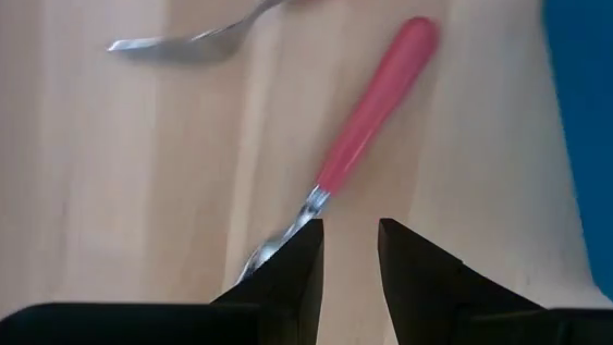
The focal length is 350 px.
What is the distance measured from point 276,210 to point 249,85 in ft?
0.222

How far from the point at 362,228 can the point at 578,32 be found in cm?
13.0

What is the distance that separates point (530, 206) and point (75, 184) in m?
0.248

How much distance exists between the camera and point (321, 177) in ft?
0.586

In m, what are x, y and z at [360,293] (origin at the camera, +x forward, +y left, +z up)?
(0.193, -0.030, -0.066)

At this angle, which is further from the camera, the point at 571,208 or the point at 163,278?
the point at 163,278

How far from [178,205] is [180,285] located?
4.7 cm

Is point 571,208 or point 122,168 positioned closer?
point 571,208

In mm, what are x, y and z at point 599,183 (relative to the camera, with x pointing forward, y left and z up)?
(159, -136, -5)

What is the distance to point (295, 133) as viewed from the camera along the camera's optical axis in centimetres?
18.5

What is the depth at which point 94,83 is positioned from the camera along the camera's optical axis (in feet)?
0.634

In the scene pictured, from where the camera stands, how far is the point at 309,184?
0.188m

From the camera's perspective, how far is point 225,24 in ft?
0.596

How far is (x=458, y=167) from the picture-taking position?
0.178 m

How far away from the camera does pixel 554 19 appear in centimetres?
15.5

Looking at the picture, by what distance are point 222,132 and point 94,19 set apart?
3.58 inches

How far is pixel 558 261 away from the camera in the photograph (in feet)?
0.588

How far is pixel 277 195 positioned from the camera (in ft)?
0.625

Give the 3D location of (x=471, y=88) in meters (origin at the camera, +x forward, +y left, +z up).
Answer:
(0.173, -0.083, 0.042)

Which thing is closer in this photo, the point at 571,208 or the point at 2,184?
the point at 571,208

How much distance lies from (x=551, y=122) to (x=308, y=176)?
125mm
